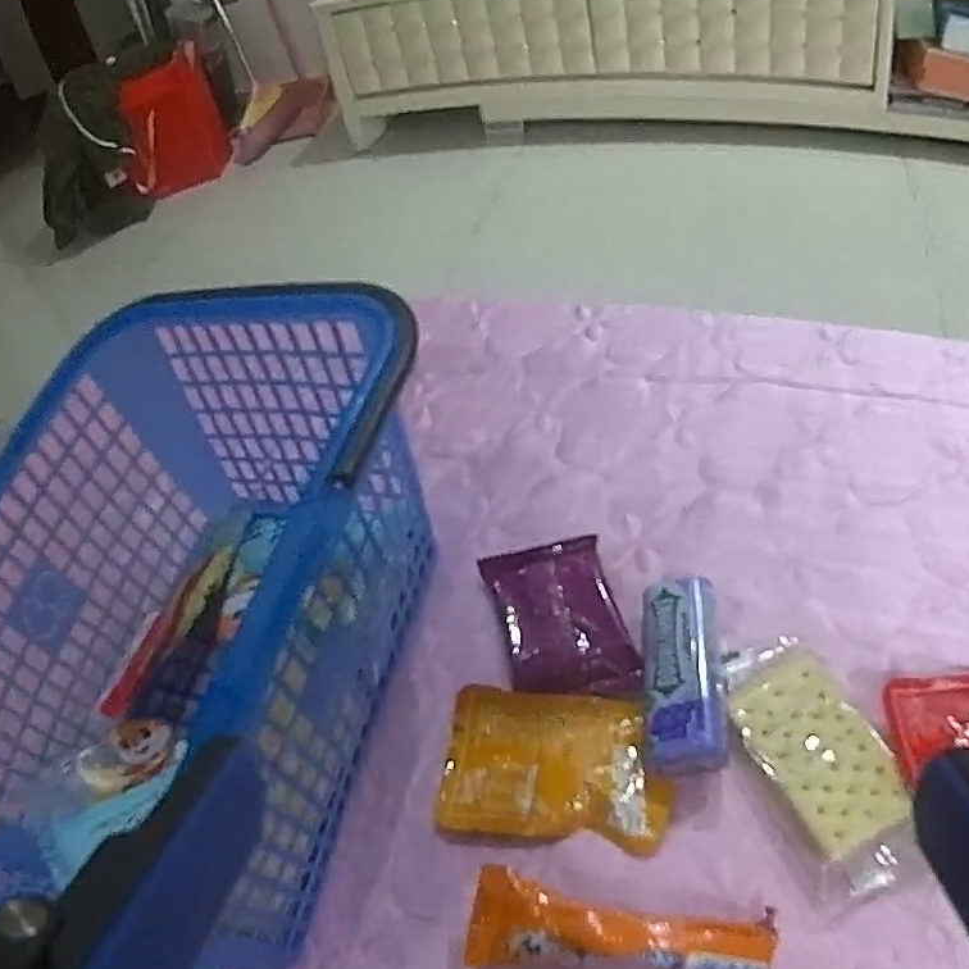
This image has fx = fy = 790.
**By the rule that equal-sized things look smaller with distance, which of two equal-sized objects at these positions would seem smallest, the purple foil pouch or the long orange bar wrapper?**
the purple foil pouch

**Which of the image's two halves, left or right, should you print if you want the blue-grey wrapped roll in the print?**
right

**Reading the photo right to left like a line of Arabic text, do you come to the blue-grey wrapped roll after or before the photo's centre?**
before

